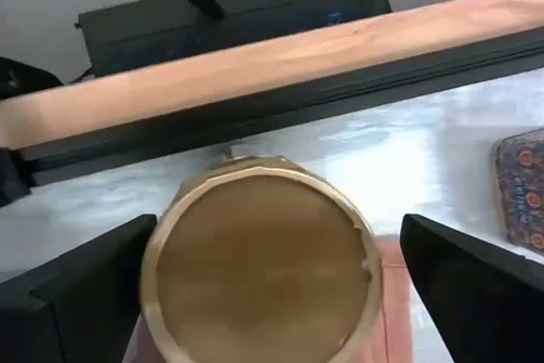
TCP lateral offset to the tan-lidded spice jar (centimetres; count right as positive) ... -0.8
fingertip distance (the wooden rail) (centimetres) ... 9.9
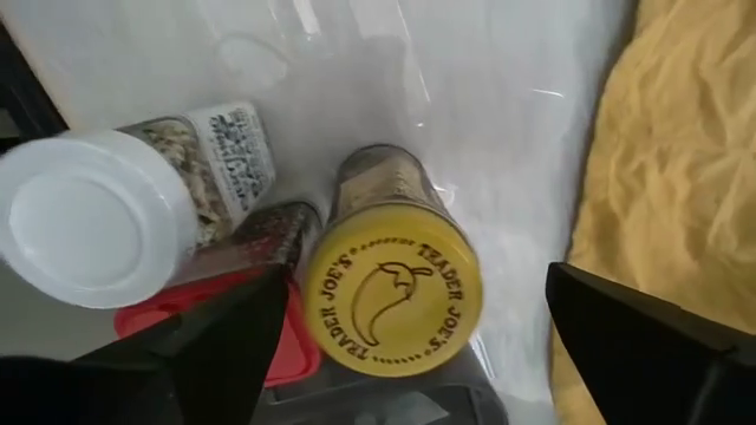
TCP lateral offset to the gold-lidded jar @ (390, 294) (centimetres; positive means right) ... -0.9
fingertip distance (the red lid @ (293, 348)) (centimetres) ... 6.2
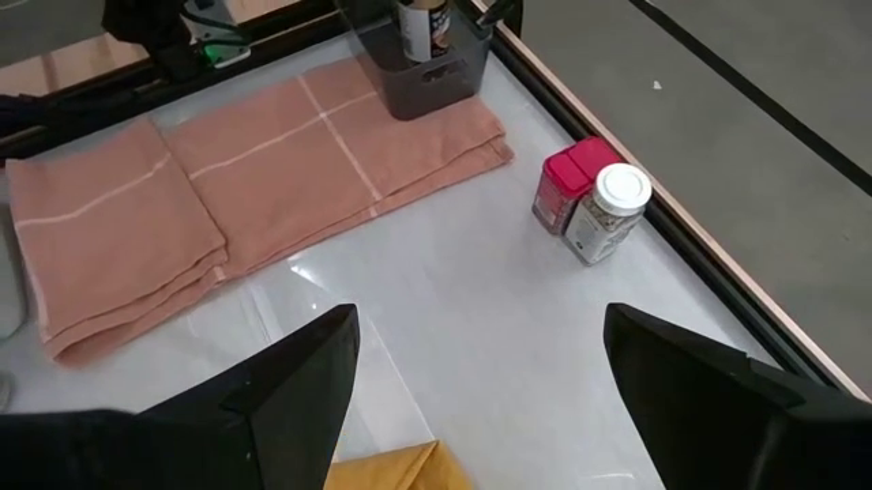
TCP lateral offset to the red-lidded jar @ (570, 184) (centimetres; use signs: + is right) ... 10.1
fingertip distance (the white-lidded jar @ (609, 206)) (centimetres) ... 28.6
